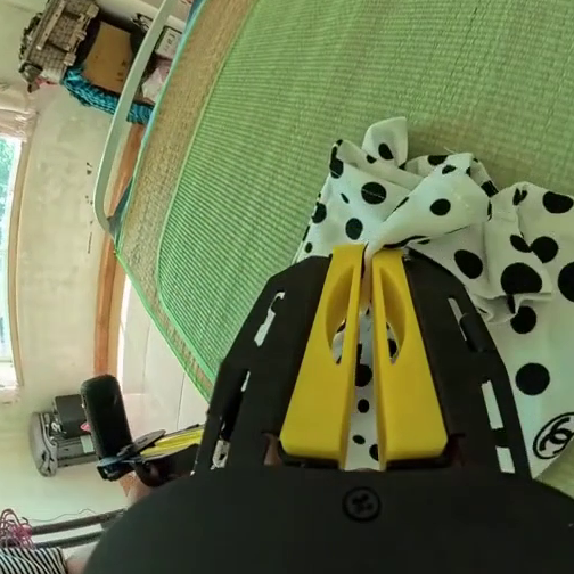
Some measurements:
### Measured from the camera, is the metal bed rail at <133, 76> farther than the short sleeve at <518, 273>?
Yes.

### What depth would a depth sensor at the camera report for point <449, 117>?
20.5 cm.

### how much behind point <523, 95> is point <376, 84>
9.7 cm.

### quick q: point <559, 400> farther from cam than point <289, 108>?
No.

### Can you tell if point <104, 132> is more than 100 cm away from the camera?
Yes.

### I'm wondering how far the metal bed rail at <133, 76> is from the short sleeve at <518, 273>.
89.2 cm.

